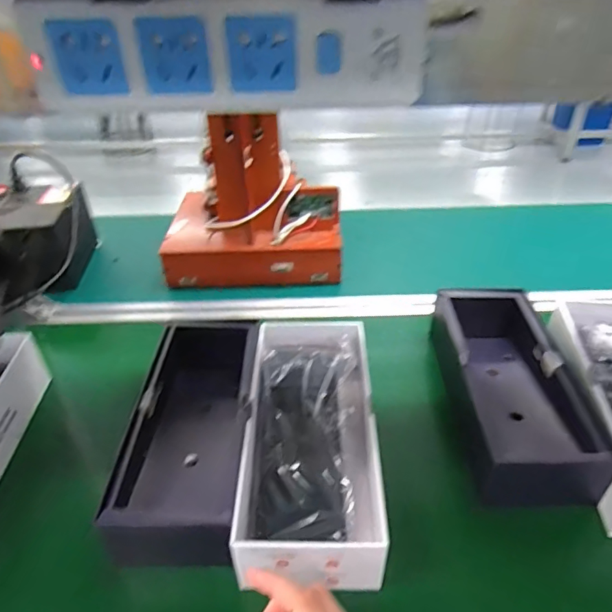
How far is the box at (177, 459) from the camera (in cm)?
51.0
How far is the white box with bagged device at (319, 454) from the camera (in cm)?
47.9
